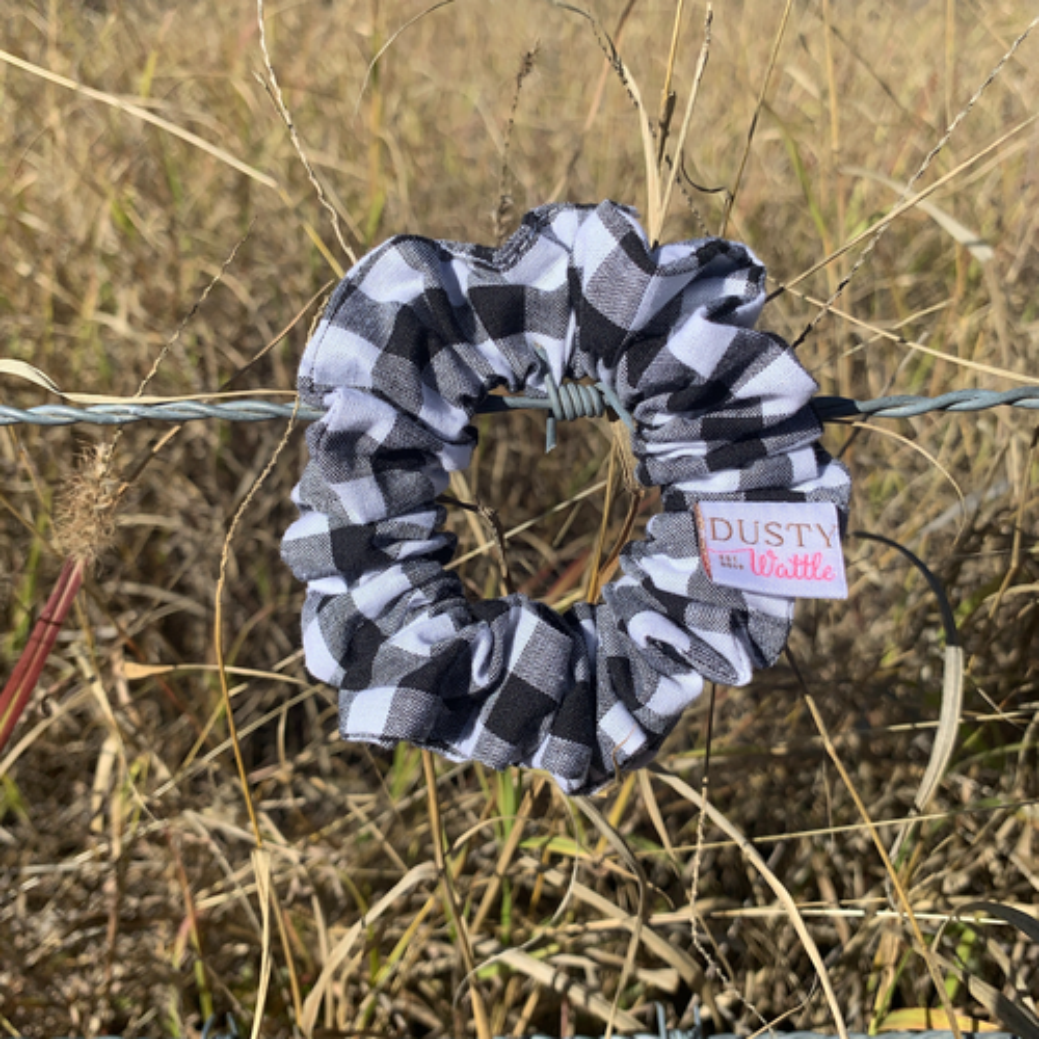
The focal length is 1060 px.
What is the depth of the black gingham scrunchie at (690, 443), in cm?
21.6
